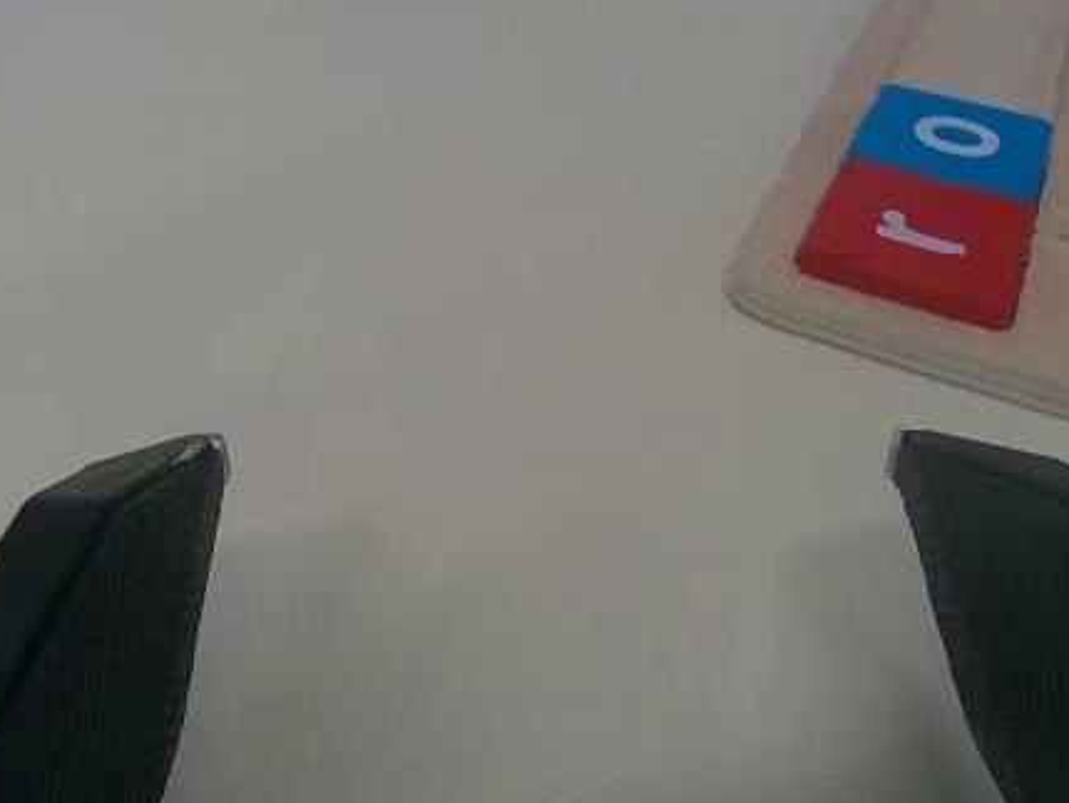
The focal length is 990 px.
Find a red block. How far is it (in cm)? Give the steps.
Location: (906, 237)
Opposite edges: (816, 213), (1023, 269)
Span in the image = √((1023 − 816)² + (269 − 213)²) = 214 px
Real span ≈ 3.3 cm
Distance from the camera = focal length × real span ÷ span in the image = 990 × 3.3 ÷ 214 = 15.3 cm
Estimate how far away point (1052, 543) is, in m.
0.077
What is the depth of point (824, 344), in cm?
16.1
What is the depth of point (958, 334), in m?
0.153
